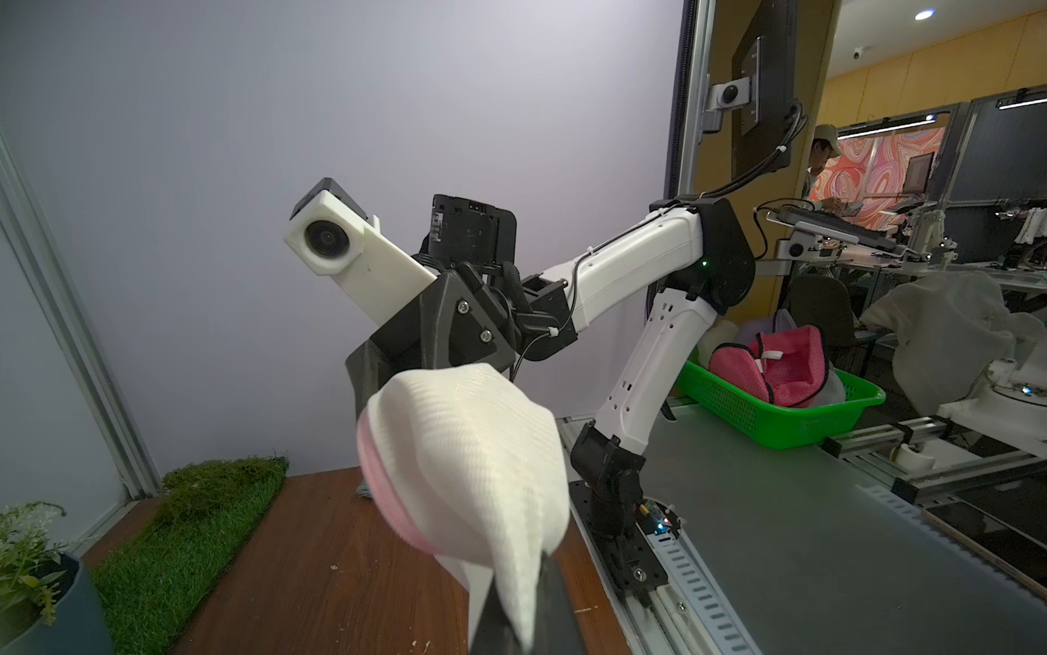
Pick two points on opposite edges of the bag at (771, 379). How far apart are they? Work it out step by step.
True span: about 12.8 cm
Edge pixels: (764, 334), (775, 404)
Span in pixels = sqrt((775 - 764)^2 + (404 - 334)^2) = 71 px
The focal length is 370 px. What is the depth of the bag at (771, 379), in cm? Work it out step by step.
Distance from the camera = focal length * true span / span in pixels = 370 * 12.8 / 71 = 66.7 cm
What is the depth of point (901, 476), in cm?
59.0
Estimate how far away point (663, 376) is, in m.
0.443
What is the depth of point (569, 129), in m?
0.598
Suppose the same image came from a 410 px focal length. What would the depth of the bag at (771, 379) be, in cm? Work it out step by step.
Distance from the camera = focal length * true span / span in pixels = 410 * 12.8 / 71 = 73.9 cm
